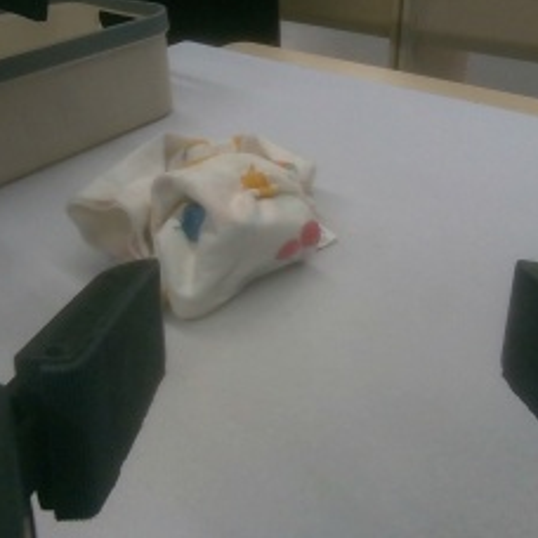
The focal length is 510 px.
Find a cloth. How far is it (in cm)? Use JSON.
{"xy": [201, 204], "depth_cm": 25.0}
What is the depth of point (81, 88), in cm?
39.4
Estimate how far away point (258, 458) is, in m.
0.199
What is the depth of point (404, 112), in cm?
46.7
